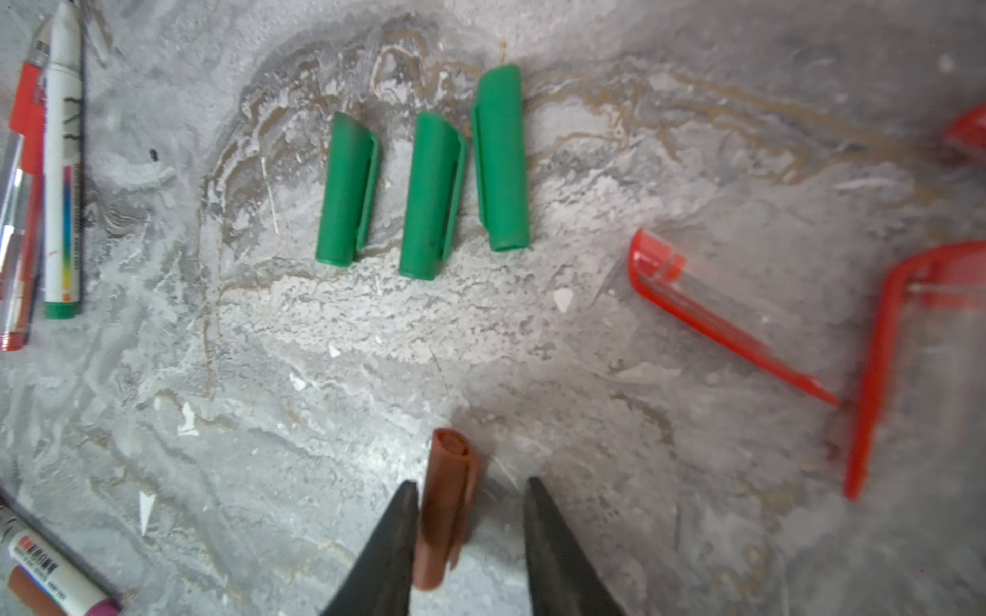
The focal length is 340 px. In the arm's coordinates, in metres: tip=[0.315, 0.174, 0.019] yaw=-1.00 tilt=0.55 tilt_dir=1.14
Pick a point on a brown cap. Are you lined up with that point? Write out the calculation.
Brown cap: pixel (453, 460)
Where the gripper would land: (476, 498)
Offset right in the image ≈ -0.005 m
Offset up in the image ≈ 0.011 m
Image right, in the arm's axes = (cos(yaw), sin(yaw)) = (cos(-1.00), sin(-1.00)) = (0.540, -0.841)
Image up, in the arm's axes = (-sin(yaw), cos(yaw)) = (0.841, 0.540)
Move = offset right × image right + offset up × image up = -0.005 × (0.540, -0.841) + 0.011 × (0.841, 0.540) = (0.007, 0.010) m
Target = tip + move = (0.315, 0.174) + (0.007, 0.010) = (0.322, 0.184) m
Distance to move = √(0.007² + 0.010²) = 0.012 m
Lined up (within 0.02 m)? 0.012 < 0.02, so yes
